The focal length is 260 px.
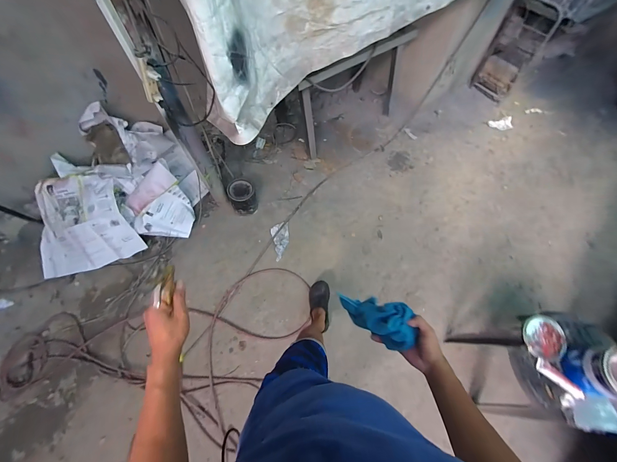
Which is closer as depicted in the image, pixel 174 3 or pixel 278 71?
pixel 174 3

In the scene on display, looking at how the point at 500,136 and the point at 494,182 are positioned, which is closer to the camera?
the point at 494,182

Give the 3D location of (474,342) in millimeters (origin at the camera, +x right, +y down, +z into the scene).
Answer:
(742, 498, 1165)

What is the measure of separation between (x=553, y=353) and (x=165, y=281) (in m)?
1.313

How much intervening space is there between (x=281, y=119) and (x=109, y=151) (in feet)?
3.733

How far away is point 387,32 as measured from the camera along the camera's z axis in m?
1.222

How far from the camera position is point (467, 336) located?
3.978ft

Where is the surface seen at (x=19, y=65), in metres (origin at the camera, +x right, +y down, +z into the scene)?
(-1.335, -0.765, 1.203)

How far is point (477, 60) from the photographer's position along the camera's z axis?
6.321ft

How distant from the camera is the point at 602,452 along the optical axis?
3.248 ft

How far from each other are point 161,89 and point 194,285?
1047 millimetres

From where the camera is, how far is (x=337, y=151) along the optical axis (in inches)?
78.40

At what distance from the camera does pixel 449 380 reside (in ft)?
1.745

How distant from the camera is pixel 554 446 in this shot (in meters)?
1.117

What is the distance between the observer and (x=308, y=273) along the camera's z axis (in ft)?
5.139

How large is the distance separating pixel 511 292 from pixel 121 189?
7.653 feet

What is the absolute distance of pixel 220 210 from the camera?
5.521 ft

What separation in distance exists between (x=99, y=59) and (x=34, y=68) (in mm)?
271

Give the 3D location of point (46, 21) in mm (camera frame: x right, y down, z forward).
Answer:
(-1137, -908, 1128)

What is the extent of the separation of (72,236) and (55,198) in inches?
9.02

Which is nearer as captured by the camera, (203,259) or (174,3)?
(174,3)

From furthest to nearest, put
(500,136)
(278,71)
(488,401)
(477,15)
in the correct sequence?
(500,136)
(477,15)
(488,401)
(278,71)

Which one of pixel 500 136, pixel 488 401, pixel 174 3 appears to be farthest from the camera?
pixel 500 136
